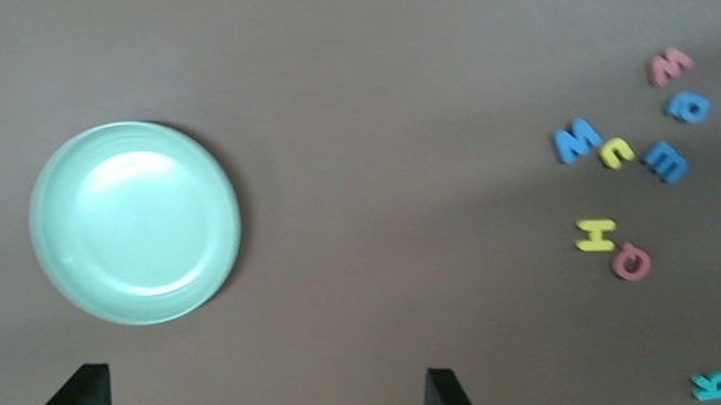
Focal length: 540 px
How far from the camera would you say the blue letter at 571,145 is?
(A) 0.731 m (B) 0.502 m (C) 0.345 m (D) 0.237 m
(B)
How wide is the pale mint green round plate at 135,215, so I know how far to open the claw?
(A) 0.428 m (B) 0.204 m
(B)
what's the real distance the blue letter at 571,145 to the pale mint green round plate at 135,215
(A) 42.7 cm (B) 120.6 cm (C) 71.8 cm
(A)
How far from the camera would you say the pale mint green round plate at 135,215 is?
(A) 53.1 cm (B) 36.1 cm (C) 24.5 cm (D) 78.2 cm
(A)
